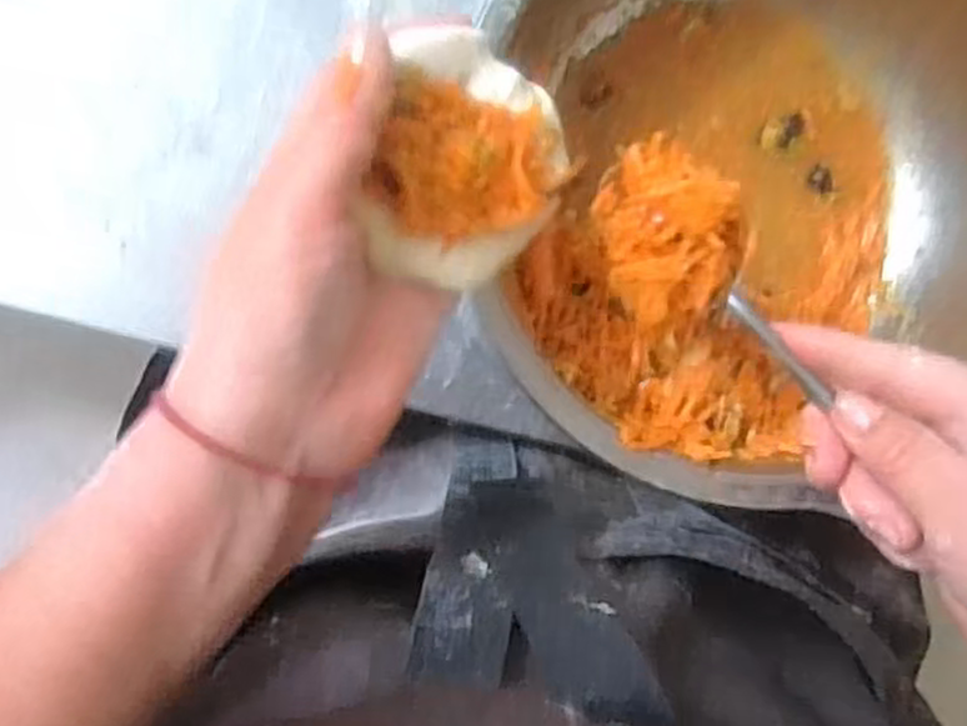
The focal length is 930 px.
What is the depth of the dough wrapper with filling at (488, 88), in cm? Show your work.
Endpoints: (463, 24), (463, 295)
True span ~ 8.5 cm
Apparent span = 295 - 24 = 271 px
Distance = focal length * true span / apparent span = 930 * 8.5 / 271 = 29.2 cm
